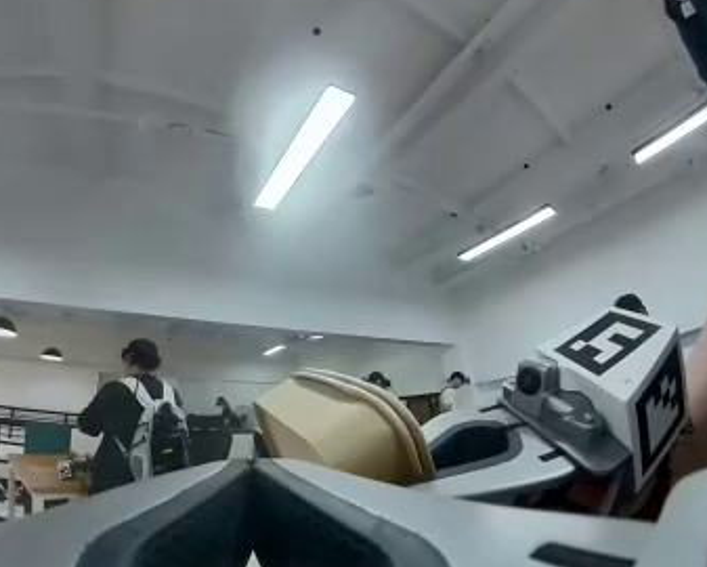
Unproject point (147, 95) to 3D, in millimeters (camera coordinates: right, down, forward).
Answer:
(-1719, -1772, 2234)

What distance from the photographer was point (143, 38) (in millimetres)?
1800

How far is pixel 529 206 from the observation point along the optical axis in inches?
173.10

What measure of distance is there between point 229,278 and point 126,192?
1.674m

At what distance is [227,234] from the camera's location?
3761 millimetres

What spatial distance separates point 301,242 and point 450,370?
12.931ft

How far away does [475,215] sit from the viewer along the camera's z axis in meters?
4.496

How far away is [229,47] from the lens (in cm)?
210.4

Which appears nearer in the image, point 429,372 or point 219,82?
point 219,82

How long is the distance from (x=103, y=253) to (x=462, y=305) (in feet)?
18.889

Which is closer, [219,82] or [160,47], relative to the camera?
[160,47]

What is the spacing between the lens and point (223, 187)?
3.497 meters

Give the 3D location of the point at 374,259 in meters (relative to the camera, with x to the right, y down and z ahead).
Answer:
(0.343, -0.388, 5.264)

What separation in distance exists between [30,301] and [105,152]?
5.950 ft

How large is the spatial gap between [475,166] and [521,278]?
2.403 meters

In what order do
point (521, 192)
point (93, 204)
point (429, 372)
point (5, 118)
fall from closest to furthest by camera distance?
point (5, 118)
point (93, 204)
point (521, 192)
point (429, 372)

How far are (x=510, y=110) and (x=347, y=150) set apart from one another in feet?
5.557

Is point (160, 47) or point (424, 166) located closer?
point (160, 47)

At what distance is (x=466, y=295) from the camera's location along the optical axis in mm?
5985

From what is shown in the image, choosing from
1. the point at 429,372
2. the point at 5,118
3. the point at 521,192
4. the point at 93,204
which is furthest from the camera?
the point at 429,372

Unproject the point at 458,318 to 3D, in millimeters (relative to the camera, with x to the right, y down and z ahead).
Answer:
(1952, 618, 6039)

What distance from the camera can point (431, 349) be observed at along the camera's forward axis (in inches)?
260.83

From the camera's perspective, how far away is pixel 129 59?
6.225 feet
